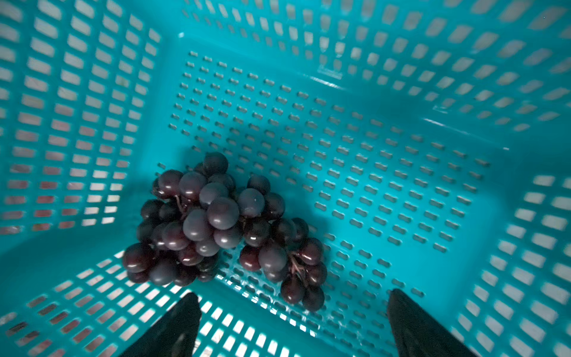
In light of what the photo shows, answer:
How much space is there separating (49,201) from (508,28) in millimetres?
287

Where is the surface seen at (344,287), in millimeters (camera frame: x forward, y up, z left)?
(164, -79, -47)

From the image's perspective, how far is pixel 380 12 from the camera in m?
0.097

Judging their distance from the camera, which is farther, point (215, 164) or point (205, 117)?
point (205, 117)

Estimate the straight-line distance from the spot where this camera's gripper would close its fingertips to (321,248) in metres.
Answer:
0.062

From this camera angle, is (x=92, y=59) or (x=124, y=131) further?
(x=124, y=131)

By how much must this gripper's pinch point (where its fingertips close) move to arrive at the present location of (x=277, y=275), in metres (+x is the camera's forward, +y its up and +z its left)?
(0.042, -0.008, 0.007)

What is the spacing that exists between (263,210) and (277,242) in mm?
23

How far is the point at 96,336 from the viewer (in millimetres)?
132

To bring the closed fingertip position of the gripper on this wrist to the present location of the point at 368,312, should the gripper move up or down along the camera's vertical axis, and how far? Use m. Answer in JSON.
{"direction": "down", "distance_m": 0.046}

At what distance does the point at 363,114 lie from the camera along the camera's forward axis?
15.6 centimetres

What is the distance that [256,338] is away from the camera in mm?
153

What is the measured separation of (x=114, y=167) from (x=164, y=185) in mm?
69

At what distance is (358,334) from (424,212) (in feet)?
0.345

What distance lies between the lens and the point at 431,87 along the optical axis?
0.125 metres

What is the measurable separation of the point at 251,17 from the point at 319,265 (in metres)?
0.168

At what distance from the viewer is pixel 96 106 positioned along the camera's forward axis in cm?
15.0

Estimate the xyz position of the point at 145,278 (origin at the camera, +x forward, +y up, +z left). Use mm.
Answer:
(144, -64, 102)

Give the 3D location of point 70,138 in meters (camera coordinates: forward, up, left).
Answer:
(0.144, 0.030, 0.156)

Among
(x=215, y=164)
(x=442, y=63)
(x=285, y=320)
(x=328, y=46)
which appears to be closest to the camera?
(x=442, y=63)

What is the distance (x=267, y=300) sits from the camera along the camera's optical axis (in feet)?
0.582

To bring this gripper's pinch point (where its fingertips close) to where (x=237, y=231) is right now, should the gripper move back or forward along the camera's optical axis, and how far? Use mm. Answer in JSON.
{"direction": "forward", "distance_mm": 32}

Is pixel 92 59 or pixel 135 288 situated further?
pixel 135 288

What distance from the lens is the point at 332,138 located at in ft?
0.527

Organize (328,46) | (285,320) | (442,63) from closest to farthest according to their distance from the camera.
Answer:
(442,63) → (328,46) → (285,320)

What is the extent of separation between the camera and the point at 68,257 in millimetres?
163

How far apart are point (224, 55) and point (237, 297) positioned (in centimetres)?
19.6
